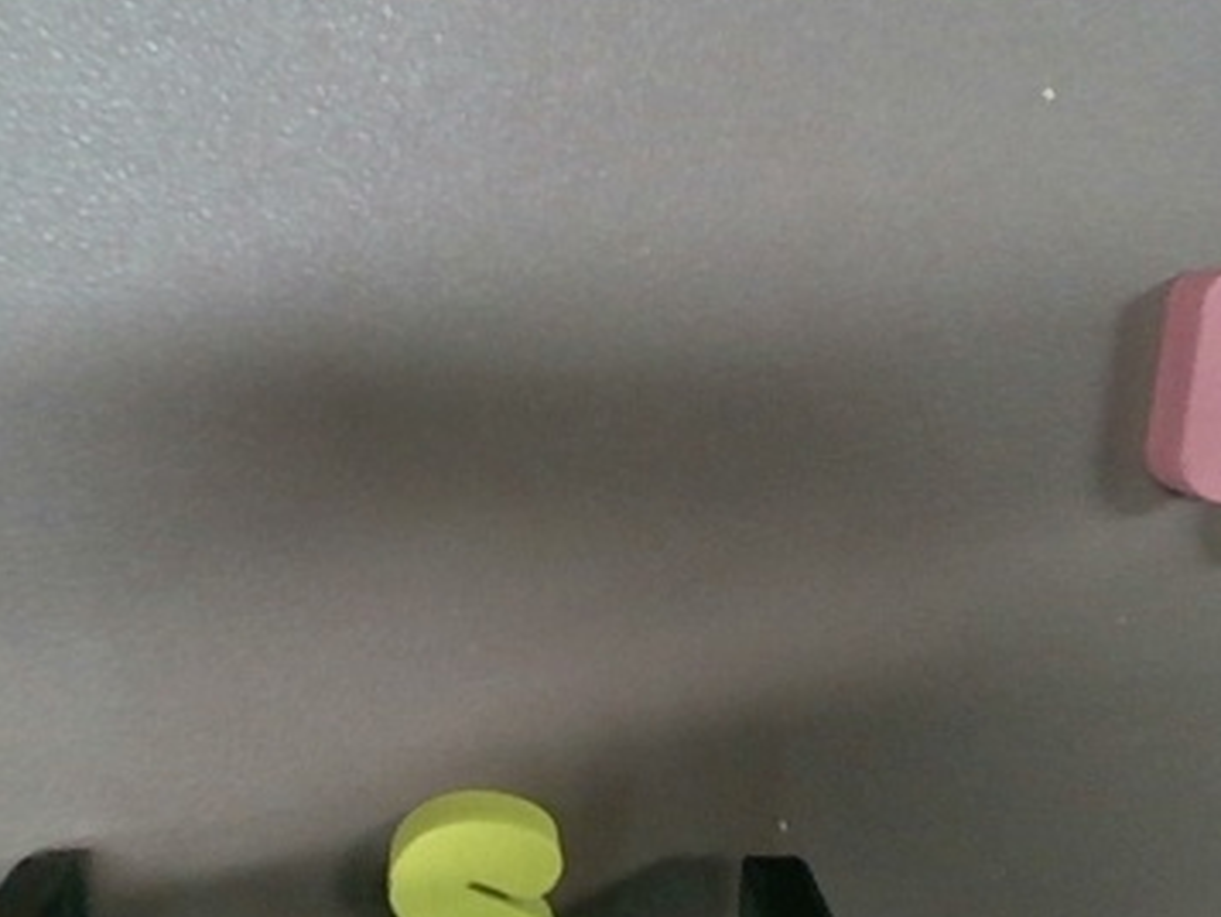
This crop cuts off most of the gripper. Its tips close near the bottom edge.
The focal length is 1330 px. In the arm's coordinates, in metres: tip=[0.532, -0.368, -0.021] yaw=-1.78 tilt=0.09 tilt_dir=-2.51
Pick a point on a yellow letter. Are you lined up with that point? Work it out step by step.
Yellow letter: at (473, 863)
Going straight down, the gripper lands at: (413, 902)
Gap right in the image ≈ 0.006 m
Gap up in the image ≈ 0.015 m
Image right, in the arm's axes = (cos(yaw), sin(yaw)) = (cos(-1.78), sin(-1.78)) = (-0.208, -0.978)
Image up, in the arm's axes = (-sin(yaw), cos(yaw)) = (0.978, -0.208)
Move = gap right × image right + gap up × image up = 0.006 × (-0.208, -0.978) + 0.015 × (0.978, -0.208) = (0.013, -0.009) m
Target = tip + move = (0.532, -0.368) + (0.013, -0.009) = (0.545, -0.377) m
Distance to move = √(0.013² + (-0.009)²) = 0.016 m
Lined up (within 0.02 m)? 0.016 < 0.02, so yes
